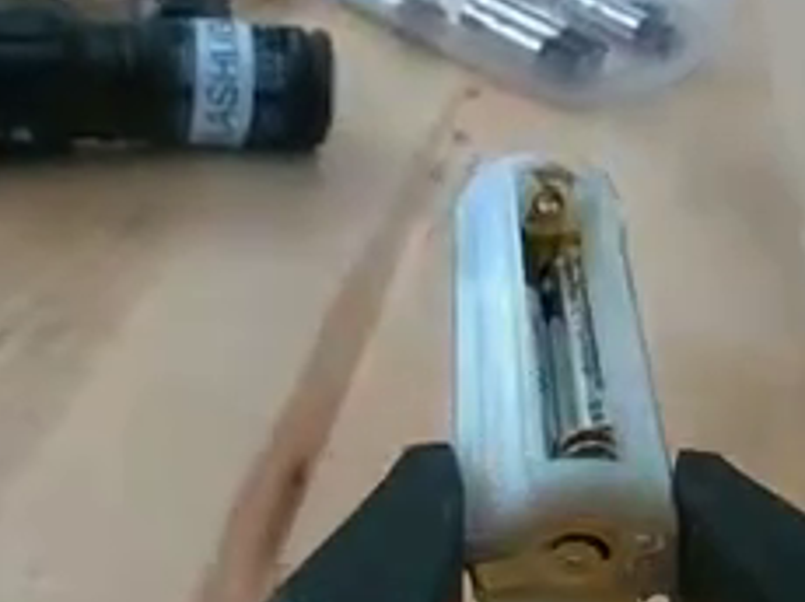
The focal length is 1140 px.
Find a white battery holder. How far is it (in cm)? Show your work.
Position in the image: (554, 383)
Opposite edges: (452, 400), (647, 382)
Size in the image = √((647 - 452)² + (400 - 382)²) = 196 px
Physical size ≈ 1.8 cm
Distance = focal length × physical size / size in the image = 1140 × 1.8 / 196 = 10.5 cm
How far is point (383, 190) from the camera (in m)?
0.271
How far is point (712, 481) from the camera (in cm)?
9.8
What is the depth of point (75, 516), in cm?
17.6
